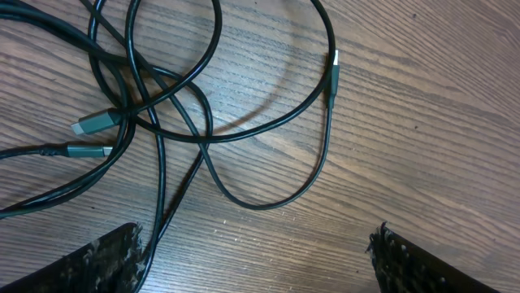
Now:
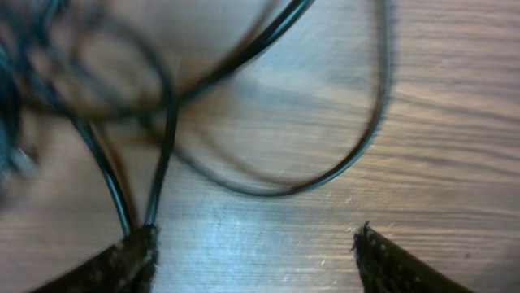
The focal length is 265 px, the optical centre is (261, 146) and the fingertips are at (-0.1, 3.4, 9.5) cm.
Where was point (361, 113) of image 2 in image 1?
[308, 168]
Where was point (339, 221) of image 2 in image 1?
[286, 232]
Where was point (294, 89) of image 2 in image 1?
[275, 147]
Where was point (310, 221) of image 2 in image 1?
[269, 229]
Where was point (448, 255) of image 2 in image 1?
[346, 269]
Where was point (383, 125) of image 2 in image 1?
[321, 175]
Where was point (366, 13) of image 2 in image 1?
[317, 115]
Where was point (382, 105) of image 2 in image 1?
[320, 164]
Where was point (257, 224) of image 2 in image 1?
[236, 225]
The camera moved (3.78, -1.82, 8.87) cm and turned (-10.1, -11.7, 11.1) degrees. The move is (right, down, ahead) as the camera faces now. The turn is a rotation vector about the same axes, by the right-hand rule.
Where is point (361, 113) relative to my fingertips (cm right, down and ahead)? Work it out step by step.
In image 1: (308, 168)
Lens distortion: small
With the camera's turn undone = (308, 168) rotated by (10.1, 11.7, -11.1) degrees = (366, 106)
Parallax in y = 106 - 113 = -7 px, too small to triangulate
Depth by eye ~ 14.1 cm
Right of the camera = (x - centre x) * depth / focal length = (361 - 261) * 14.1 / 265 = 5.3 cm
Down from the camera = (y - centre y) * depth / focal length = (113 - 146) * 14.1 / 265 = -1.8 cm
From the fingertips = (right, down, depth) - fingertips = (5.3, -1.8, 14.1) - (-0.1, 3.4, 9.5) = (5.4, -5.2, 4.6) cm
Between the fingers? no
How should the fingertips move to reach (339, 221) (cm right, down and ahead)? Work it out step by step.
In image 1: (286, 232)
Lens distortion: small
With the camera's turn undone = (286, 232) rotated by (10.1, 11.7, -11.1) degrees = (352, 174)
Parallax in y = 174 - 221 = -47 px
Pixels from centre = 174 - 146 = 28 px
Depth = (focal length * move down - pixels from centre * move ahead) / parallax = (265 * (-1.82) - 28 * 8.87) / (-47) = (-482.3 - 248.36) / (-47) = -730.66 / (-47) = 15.5 cm
Right of the camera = (x - centre x) * depth / focal length = (339 - 261) * 15.5 / 265 = 4.6 cm
Down from the camera = (y - centre y) * depth / focal length = (221 - 146) * 15.5 / 265 = 4.4 cm
From the fingertips = (right, down, depth) - fingertips = (4.6, 4.4, 15.5) - (-0.1, 3.4, 9.5) = (4.7, 1.0, 6.0) cm
Between the fingers? no
